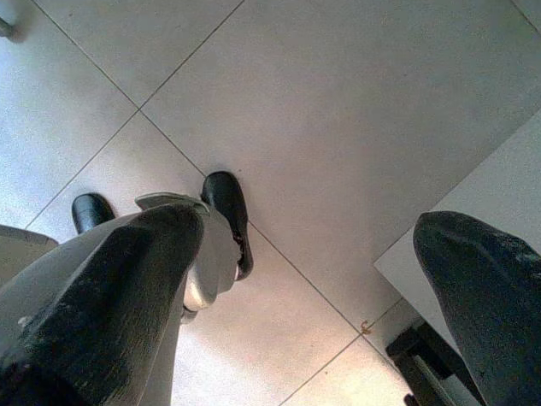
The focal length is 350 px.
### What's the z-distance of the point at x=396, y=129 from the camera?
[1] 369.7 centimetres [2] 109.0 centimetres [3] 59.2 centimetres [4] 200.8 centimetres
3

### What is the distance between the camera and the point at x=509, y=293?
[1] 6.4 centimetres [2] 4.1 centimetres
1

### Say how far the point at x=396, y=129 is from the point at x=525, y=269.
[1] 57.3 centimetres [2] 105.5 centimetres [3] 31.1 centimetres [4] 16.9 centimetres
1

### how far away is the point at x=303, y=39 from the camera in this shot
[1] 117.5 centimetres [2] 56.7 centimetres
2

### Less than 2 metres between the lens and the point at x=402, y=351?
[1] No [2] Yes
2

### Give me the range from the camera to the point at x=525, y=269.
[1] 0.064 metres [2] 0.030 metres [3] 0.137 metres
1

